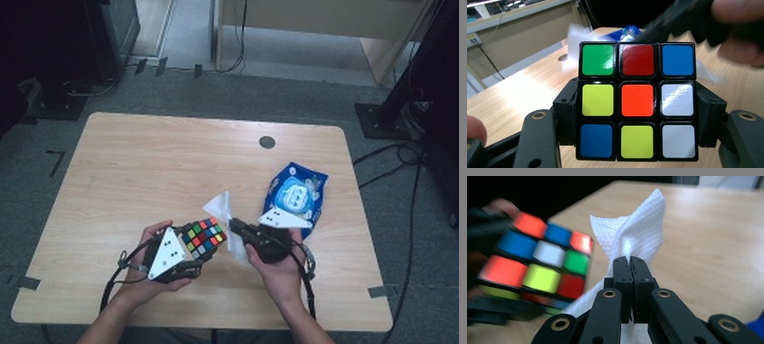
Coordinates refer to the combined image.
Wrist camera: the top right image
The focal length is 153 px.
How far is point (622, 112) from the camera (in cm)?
7.5
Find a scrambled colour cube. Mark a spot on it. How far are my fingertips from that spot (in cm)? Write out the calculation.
Where the fingertips would meet: at (628, 86), depth: about 11.2 cm
Scrambled colour cube: at (636, 102), depth: about 7.5 cm
Ahead = object depth - fingertip depth = 7.5 - 11.2 = -3.7 cm
Right of the fingertips: about 0.1 cm
Down from the fingertips: about 0.7 cm
Straight-line distance = sqrt(ahead^2 + right^2 + down^2) = sqrt((-3.7)^2 + 0.1^2 + 0.7^2) = 3.8 cm
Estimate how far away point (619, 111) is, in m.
0.076
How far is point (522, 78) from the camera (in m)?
0.411
